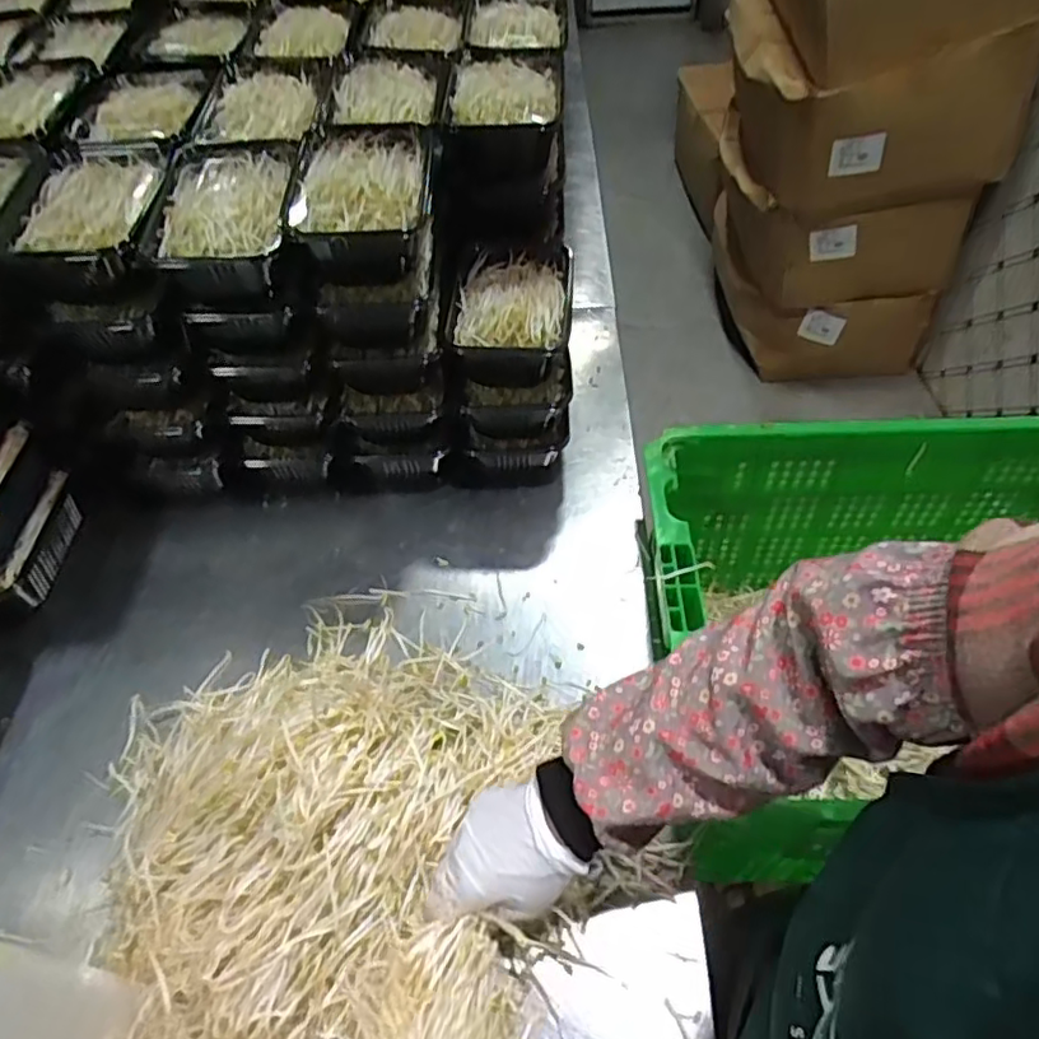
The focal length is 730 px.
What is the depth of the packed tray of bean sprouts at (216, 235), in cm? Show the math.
Edge pixels: (143, 234), (284, 233)
Real span ≈ 12.9 cm
Apparent span = sqrt((284 - 143)^2 + (234 - 233)^2) = 141 px
Distance from the camera = focal length * real span / apparent span = 730 * 12.9 / 141 = 66.8 cm
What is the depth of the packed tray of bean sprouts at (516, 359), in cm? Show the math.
Edge pixels: (497, 244), (498, 387)
Real span ≈ 14.8 cm
Apparent span = sqrt((498 - 497)^2 + (387 - 244)^2) = 143 px
Distance from the camera = focal length * real span / apparent span = 730 * 14.8 / 143 = 75.6 cm
